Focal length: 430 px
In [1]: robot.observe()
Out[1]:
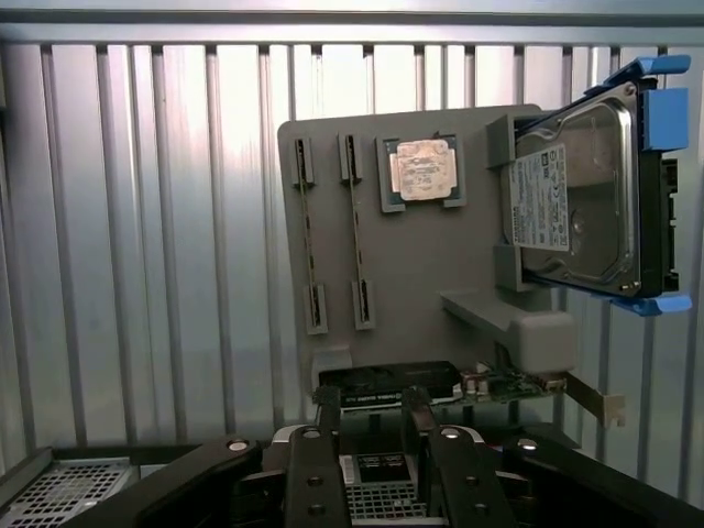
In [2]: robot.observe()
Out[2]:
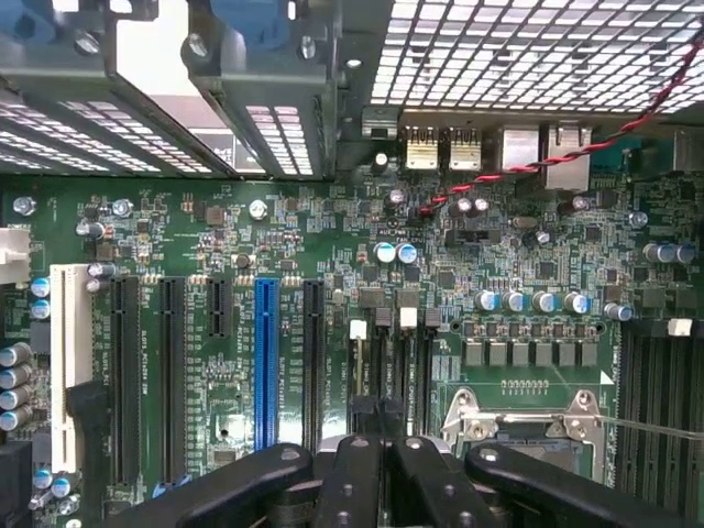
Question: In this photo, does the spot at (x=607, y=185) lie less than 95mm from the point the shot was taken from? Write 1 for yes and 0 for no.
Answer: 0

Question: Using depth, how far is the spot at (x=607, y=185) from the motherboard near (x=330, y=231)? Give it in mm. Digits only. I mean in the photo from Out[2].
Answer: 127

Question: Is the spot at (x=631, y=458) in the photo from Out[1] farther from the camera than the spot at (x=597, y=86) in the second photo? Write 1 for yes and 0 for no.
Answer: 1

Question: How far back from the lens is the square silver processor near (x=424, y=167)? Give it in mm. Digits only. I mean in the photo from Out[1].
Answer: 322

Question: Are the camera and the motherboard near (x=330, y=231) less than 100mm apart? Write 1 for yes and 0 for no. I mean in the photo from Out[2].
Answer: 0

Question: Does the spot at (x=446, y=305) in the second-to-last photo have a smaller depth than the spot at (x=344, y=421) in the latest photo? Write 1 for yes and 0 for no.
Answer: 0

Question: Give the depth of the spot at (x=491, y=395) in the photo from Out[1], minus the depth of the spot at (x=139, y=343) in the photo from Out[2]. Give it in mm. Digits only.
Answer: 92

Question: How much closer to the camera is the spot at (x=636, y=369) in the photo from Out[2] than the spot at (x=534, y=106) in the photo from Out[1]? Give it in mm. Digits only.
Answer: 144

